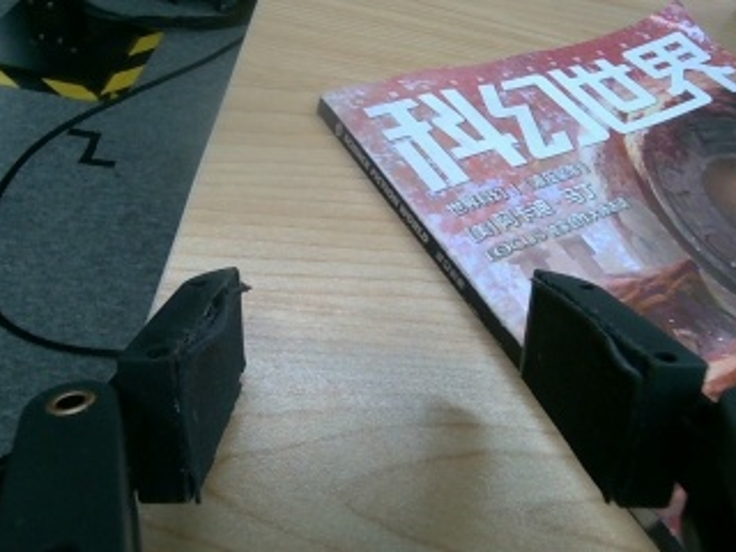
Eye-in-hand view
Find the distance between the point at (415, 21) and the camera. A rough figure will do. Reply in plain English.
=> The distance from the camera to the point at (415, 21) is 224 millimetres.
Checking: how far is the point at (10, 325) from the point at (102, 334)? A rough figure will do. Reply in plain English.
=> The vector from the point at (10, 325) to the point at (102, 334) has a length of 151 millimetres.
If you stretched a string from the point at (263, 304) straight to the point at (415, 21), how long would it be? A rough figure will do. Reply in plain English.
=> The point at (263, 304) and the point at (415, 21) are 165 millimetres apart.
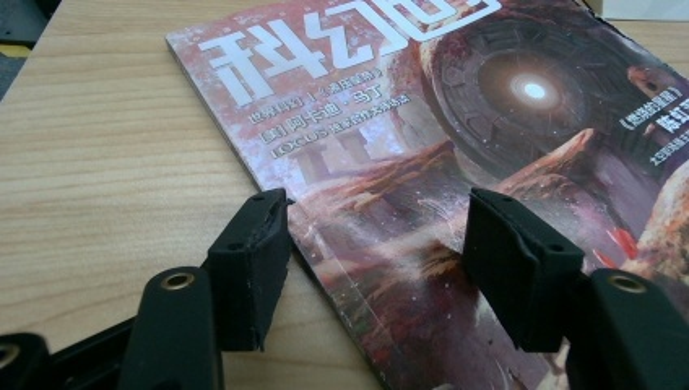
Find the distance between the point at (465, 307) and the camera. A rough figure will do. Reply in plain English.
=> The distance from the camera to the point at (465, 307) is 91 millimetres.
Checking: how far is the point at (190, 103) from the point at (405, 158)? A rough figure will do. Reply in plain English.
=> The vector from the point at (190, 103) to the point at (405, 158) has a length of 88 millimetres.
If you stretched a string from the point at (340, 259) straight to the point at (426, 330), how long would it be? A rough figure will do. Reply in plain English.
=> The point at (340, 259) and the point at (426, 330) are 28 millimetres apart.
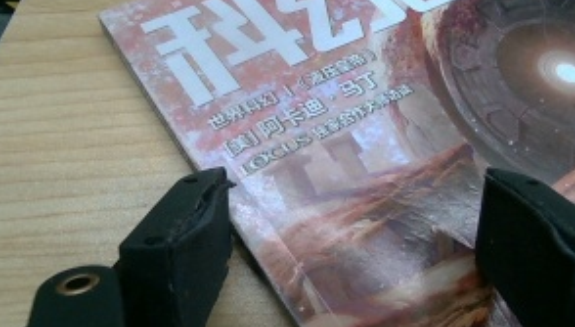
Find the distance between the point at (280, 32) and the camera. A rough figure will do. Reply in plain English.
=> The distance from the camera to the point at (280, 32) is 148 millimetres.
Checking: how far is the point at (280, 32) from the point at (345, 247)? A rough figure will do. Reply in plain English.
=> The vector from the point at (280, 32) to the point at (345, 247) has a length of 80 millimetres.
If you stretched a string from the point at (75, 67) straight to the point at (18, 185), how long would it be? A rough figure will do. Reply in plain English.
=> The point at (75, 67) and the point at (18, 185) are 44 millimetres apart.
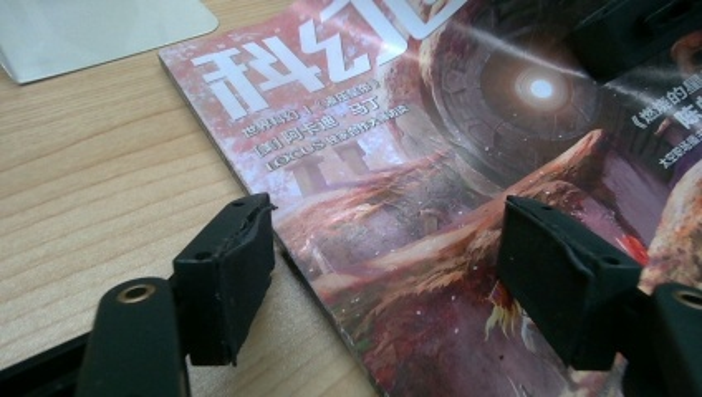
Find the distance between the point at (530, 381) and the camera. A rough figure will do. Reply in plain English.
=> The distance from the camera to the point at (530, 381) is 90 millimetres.
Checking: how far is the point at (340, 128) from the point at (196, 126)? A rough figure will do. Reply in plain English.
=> The vector from the point at (340, 128) to the point at (196, 126) has a length of 54 millimetres.
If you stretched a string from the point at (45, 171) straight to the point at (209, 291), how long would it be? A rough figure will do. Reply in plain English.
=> The point at (45, 171) and the point at (209, 291) are 92 millimetres apart.
